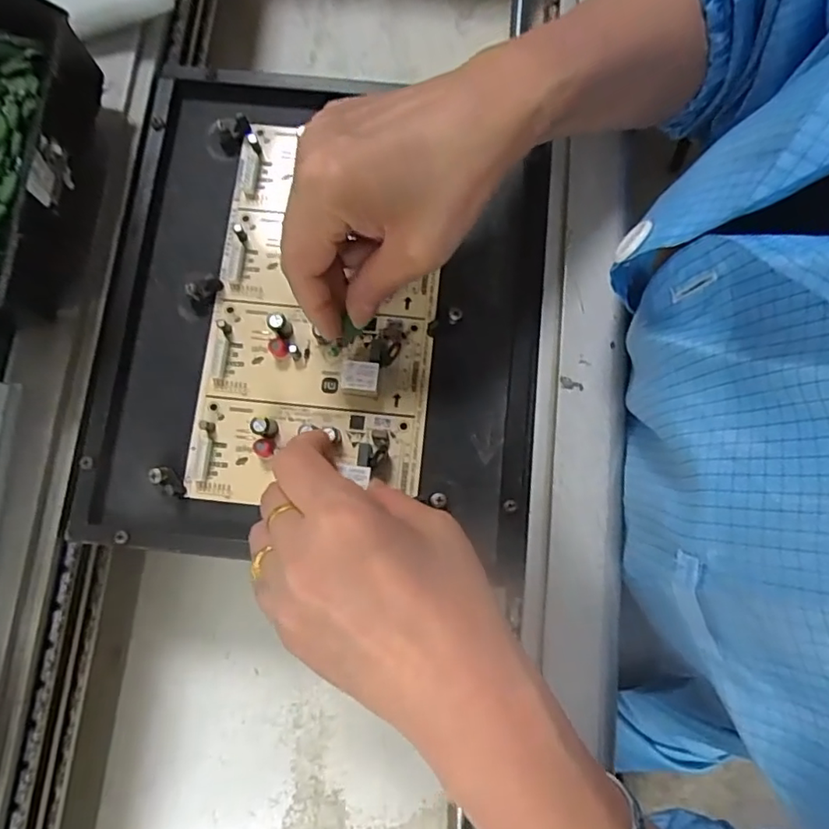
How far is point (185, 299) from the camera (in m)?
0.31
